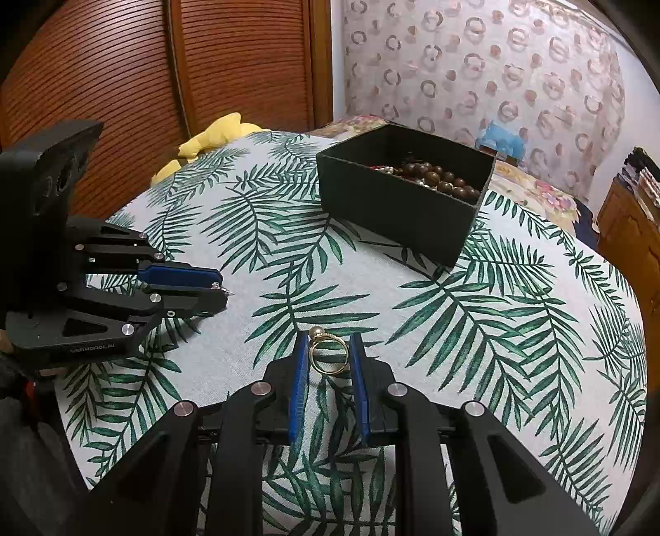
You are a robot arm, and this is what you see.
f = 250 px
**At what distance from the camera does the surface at <546, 314> appear in inches?**
6 in

**From the camera's viewpoint, is the surface at <474, 174> closer in than the surface at <423, 332>?**
Nope

**how far behind the surface at <335, 192>, depth-wise, is the surface at <222, 114> in inches?**
24 in

**depth from camera for the surface at <308, 456>
(in inches)**
4 in

**In this picture, how far from the camera is the surface at <329, 101> in inches?**
76 in

**Distance from the surface at <546, 314> to the surface at <308, 456> in inches?**
8 in

